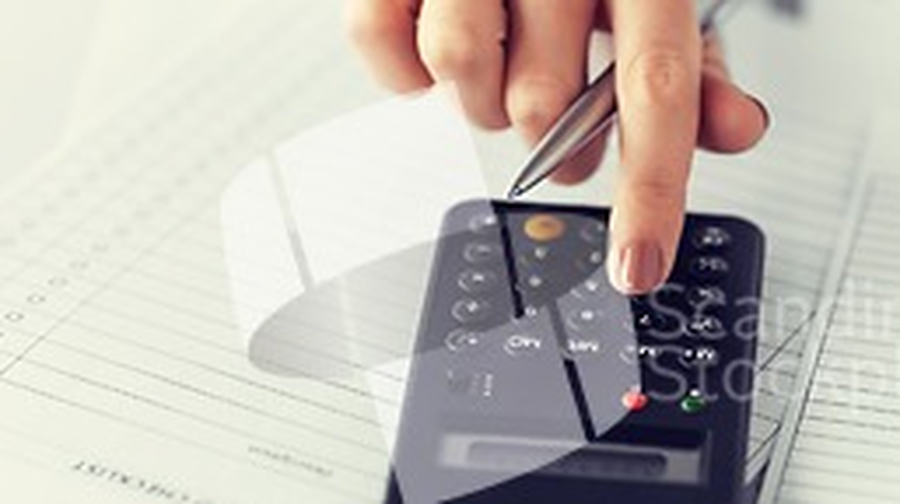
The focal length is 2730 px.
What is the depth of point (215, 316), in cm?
66.5
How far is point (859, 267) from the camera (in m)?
0.686
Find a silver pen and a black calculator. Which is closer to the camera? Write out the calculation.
Silver pen: pixel (604, 85), depth ≈ 69.2 cm
Black calculator: pixel (579, 393), depth ≈ 62.5 cm
Compare the depths: 62.5 < 69.2
Answer: black calculator
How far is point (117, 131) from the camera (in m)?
0.729
